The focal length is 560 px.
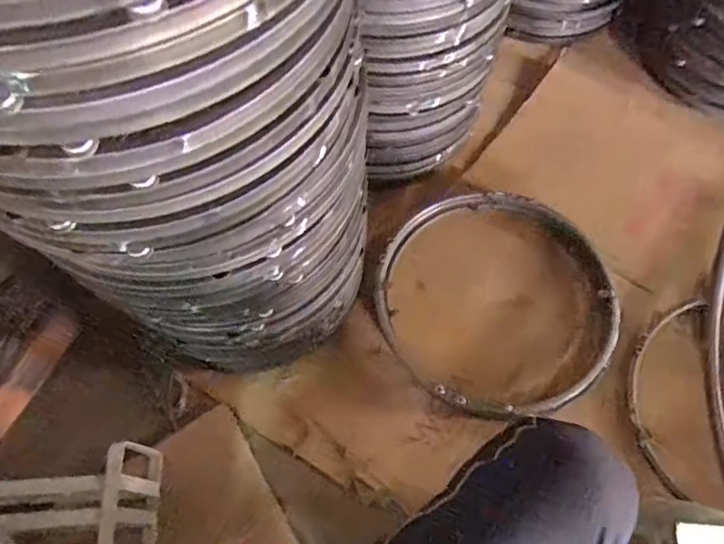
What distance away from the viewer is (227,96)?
362 mm

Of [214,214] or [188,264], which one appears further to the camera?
[188,264]

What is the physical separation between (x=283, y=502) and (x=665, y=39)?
115.9 centimetres

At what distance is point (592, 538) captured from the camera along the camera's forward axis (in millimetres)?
403

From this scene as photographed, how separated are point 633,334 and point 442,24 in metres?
0.593

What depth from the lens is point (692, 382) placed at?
3.141ft

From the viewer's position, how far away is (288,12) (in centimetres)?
34.1

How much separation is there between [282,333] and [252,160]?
1.279 ft

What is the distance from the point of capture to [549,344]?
3.029 ft

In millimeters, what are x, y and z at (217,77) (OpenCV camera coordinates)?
(-89, -120, 346)

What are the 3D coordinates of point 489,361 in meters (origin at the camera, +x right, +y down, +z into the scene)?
(0.209, 0.147, 0.923)

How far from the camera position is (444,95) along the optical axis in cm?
91.6

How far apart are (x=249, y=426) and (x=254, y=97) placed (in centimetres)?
63.5

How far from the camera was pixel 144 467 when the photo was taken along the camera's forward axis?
822mm

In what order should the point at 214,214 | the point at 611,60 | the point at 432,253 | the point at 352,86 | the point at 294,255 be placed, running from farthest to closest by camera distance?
the point at 611,60 → the point at 432,253 → the point at 294,255 → the point at 352,86 → the point at 214,214

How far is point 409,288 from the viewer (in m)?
0.969

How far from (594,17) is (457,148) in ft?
1.430

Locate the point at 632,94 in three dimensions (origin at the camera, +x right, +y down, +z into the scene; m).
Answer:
(0.597, -0.392, 1.238)

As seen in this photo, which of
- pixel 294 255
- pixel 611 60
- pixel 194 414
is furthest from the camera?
pixel 611 60

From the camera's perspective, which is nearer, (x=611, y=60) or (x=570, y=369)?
(x=570, y=369)

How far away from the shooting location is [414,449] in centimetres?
85.1

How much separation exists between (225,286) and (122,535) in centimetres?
44.2
